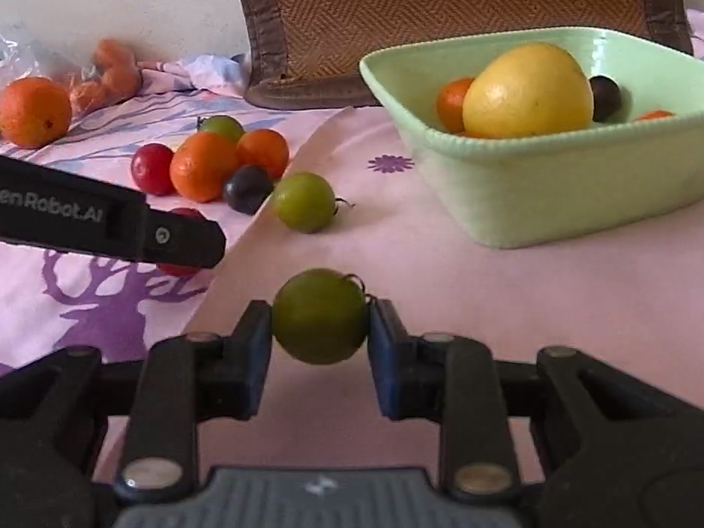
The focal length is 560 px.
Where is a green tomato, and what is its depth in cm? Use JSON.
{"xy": [319, 310], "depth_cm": 13.2}
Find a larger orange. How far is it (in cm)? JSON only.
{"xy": [202, 165], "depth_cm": 28.3}
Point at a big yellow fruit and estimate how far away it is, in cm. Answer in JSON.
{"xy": [536, 91], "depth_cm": 22.6}
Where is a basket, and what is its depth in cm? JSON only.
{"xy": [606, 175], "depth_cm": 18.9}
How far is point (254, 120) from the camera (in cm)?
41.2
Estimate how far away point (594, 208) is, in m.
0.20
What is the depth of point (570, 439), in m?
0.07
